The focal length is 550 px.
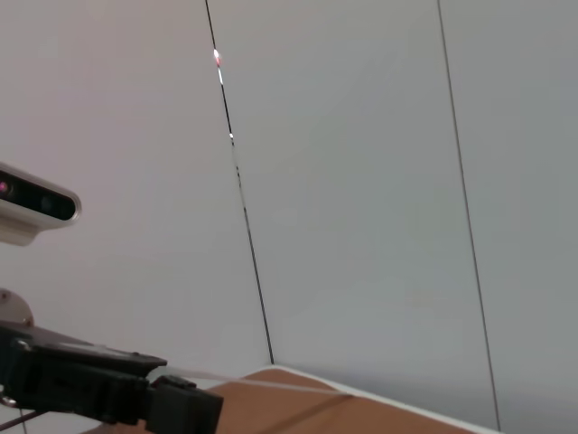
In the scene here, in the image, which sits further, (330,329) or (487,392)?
(330,329)

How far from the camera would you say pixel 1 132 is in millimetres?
727

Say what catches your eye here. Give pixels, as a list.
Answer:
- box [307,402]

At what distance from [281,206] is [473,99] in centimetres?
37.0

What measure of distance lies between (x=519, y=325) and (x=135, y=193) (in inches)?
22.19

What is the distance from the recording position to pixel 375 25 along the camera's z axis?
0.672 m

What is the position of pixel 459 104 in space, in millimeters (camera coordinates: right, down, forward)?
(184, -128, 619)

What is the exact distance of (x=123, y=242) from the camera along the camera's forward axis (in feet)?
2.712

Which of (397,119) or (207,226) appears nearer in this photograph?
(397,119)

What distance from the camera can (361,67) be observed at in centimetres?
70.0

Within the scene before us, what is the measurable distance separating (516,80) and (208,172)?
0.508 m

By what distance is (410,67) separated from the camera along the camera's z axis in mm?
651

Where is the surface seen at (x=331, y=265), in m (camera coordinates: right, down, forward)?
(0.056, 0.071, 0.827)

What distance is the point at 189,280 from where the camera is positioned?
892 millimetres

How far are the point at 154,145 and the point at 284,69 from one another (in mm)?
233

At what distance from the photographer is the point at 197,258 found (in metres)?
0.900

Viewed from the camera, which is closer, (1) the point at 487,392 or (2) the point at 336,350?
(1) the point at 487,392

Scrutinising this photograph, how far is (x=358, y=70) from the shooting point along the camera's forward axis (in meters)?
0.703
